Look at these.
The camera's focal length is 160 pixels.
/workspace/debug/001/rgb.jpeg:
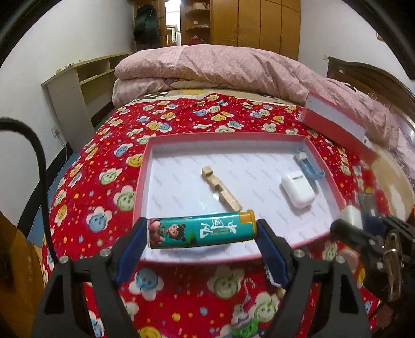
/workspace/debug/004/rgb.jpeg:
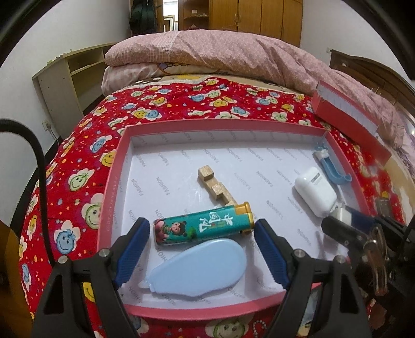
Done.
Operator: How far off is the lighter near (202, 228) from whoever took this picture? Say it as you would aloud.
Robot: Five inches.
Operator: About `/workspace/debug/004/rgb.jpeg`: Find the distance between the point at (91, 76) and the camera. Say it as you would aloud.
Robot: Forty-three inches.
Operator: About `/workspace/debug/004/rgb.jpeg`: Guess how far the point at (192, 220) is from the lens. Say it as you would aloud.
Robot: Five inches.
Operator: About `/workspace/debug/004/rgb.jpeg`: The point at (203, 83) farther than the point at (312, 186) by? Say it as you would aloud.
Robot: Nine inches.
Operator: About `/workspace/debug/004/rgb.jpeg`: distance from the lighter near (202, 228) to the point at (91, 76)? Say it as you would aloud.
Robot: Seventy-one inches.
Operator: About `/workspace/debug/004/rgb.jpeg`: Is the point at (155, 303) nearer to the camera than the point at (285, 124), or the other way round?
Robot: The point at (155, 303).
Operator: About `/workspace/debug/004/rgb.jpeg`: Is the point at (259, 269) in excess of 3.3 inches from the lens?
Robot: Yes.
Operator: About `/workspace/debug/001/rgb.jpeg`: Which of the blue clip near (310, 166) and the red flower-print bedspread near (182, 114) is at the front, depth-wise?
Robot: The blue clip.
